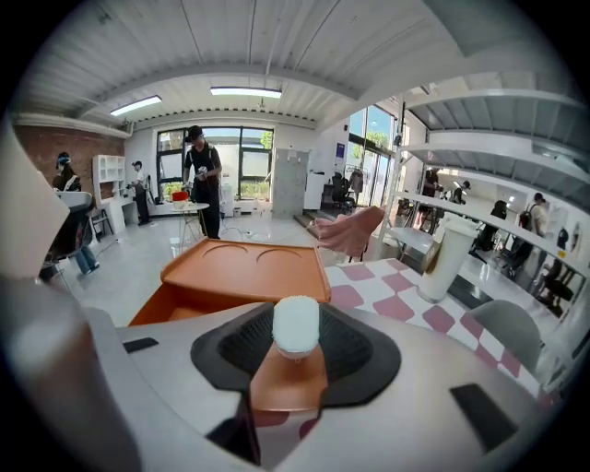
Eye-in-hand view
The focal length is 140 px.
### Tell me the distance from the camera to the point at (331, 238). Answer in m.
1.57

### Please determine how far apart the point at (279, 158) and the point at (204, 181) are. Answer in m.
2.36

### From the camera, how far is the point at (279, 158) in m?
3.39

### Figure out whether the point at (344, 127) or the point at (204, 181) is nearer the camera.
point at (204, 181)

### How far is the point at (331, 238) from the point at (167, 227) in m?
3.69

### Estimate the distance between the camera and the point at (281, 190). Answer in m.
3.74

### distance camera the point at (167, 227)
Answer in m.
2.64

